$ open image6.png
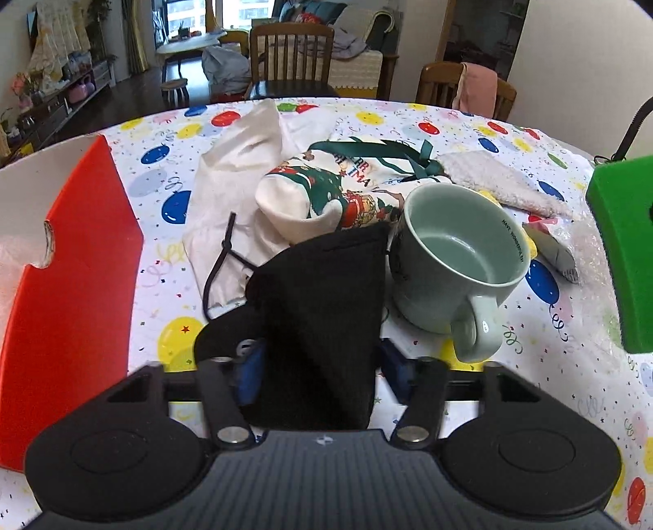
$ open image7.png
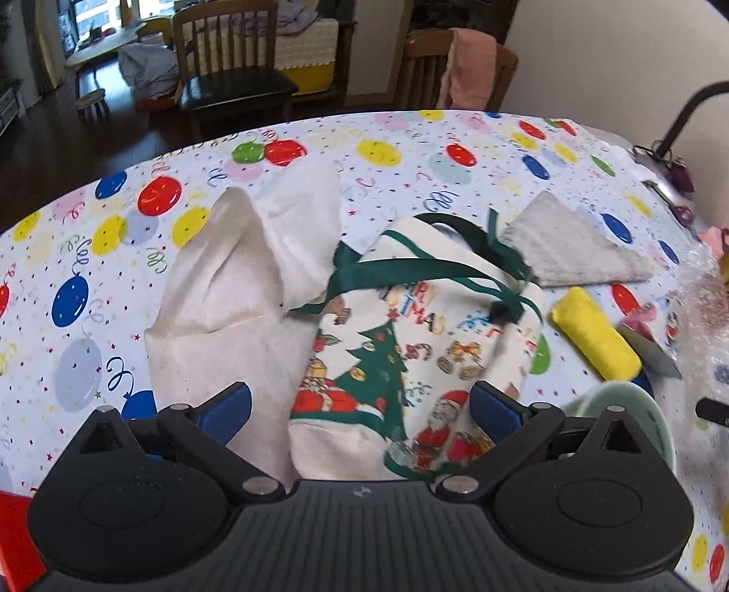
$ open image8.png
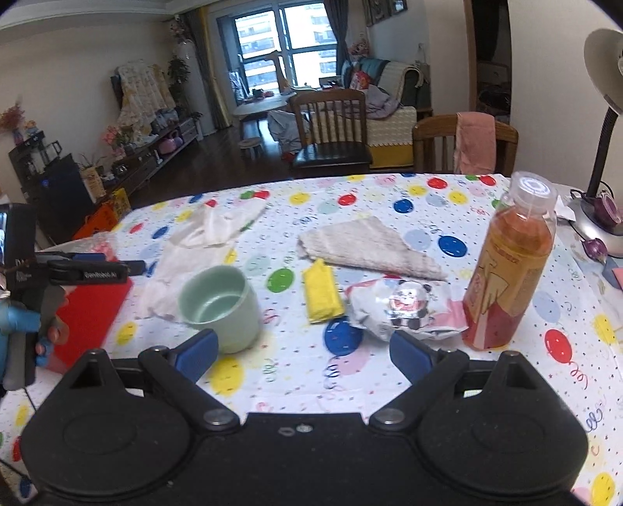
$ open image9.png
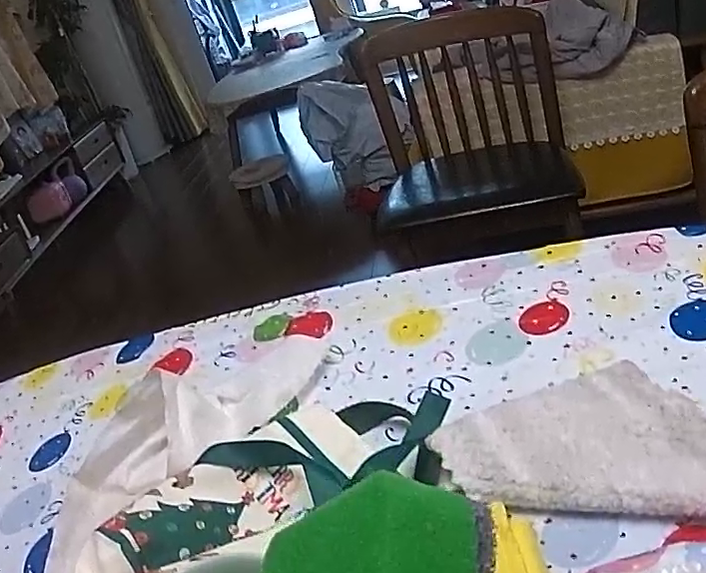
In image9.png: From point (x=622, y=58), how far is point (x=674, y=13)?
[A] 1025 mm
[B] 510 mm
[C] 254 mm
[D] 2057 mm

[C]

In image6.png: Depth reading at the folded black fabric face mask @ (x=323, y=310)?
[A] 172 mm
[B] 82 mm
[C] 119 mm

[C]

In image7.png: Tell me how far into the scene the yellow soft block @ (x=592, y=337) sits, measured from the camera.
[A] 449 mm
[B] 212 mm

[B]

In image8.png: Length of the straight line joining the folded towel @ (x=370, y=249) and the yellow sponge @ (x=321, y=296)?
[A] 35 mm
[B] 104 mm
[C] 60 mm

[B]

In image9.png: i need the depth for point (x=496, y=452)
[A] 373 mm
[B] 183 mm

[A]

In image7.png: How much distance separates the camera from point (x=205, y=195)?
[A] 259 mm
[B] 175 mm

[A]

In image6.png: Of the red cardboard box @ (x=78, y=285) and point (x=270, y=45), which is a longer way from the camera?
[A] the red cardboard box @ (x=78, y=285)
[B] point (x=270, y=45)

[B]

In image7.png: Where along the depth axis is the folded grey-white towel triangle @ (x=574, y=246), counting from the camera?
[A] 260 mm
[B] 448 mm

[A]

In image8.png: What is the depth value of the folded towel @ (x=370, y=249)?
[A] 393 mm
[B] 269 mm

[A]

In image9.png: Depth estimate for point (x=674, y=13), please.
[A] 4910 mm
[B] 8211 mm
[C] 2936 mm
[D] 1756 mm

[D]

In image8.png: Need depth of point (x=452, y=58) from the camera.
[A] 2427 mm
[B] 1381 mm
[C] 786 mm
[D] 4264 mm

[B]

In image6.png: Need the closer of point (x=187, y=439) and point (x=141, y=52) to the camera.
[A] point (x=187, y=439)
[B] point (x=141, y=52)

[A]

